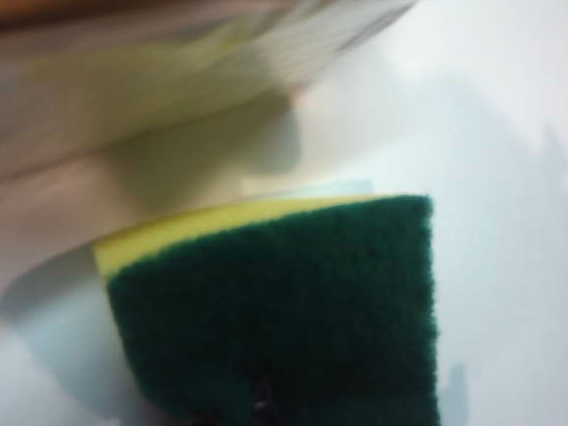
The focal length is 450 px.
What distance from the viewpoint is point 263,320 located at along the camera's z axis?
8.0cm

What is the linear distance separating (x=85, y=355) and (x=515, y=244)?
0.141 metres

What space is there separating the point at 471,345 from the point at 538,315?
0.037m

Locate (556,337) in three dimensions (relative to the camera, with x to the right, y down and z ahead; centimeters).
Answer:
(10.0, 4.6, 16.6)

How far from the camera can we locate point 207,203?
0.105 metres

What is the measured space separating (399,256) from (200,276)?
0.128 feet

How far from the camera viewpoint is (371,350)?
8.7cm

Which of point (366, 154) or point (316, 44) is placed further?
point (366, 154)

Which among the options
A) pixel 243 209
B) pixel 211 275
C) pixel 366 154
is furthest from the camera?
pixel 366 154

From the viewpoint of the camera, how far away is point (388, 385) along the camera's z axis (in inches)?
3.53

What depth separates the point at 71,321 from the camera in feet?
0.292

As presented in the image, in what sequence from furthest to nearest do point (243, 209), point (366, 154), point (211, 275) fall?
point (366, 154), point (243, 209), point (211, 275)

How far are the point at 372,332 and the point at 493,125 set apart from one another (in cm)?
10.6

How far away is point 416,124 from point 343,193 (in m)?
0.037

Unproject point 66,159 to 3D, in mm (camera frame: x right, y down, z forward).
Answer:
(-43, -11, 90)

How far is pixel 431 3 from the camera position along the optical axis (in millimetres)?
149

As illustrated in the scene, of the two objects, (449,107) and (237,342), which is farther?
(449,107)

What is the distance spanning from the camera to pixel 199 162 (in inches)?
4.13

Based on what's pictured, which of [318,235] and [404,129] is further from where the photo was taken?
[404,129]

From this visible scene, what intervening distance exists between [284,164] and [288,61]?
0.091 ft

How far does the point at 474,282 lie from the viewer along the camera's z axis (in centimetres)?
14.7

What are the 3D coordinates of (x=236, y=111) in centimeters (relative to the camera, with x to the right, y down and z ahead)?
(-1.2, -2.5, 11.1)

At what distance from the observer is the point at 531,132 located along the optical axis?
170mm
